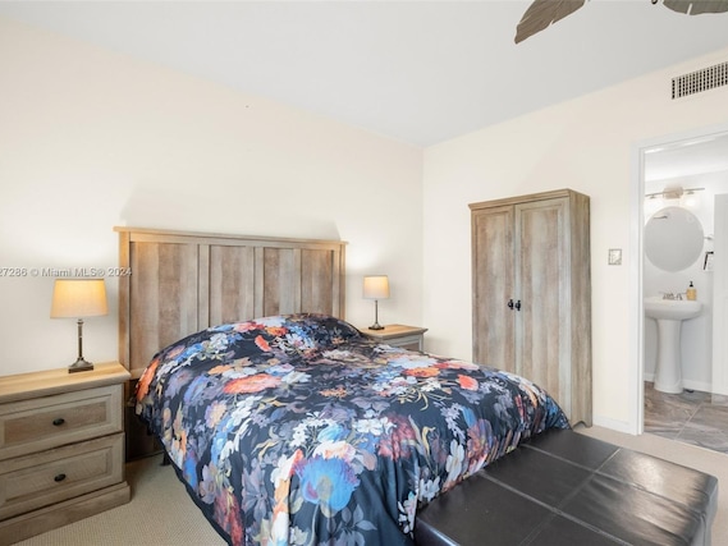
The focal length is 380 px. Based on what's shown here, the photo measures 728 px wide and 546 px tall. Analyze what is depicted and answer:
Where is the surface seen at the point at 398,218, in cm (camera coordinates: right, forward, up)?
(38, 415, 60)

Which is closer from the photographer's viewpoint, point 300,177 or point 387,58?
point 387,58

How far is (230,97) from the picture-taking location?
3.01 m

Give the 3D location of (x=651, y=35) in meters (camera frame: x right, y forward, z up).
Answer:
(1.77, 2.29, 1.46)

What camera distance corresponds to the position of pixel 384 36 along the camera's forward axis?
2354 millimetres

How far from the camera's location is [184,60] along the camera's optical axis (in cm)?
265

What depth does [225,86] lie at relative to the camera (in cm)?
298

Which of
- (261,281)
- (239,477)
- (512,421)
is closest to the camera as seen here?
(239,477)

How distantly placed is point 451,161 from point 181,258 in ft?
9.34

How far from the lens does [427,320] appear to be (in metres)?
4.34

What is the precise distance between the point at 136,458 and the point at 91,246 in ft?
4.53

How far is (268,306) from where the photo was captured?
3.06m

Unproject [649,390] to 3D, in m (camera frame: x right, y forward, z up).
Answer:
(2.94, 3.84, -1.21)

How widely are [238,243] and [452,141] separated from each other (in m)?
2.53

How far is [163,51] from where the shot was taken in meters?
2.55

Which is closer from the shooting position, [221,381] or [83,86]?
[221,381]

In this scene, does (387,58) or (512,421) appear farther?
(387,58)

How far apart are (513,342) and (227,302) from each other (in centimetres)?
228

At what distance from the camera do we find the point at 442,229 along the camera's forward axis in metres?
4.20

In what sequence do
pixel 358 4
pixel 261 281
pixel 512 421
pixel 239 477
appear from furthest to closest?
pixel 261 281
pixel 358 4
pixel 512 421
pixel 239 477

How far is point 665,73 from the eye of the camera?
2667mm

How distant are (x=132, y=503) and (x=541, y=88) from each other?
3869mm

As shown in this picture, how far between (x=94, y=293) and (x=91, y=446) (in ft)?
2.61
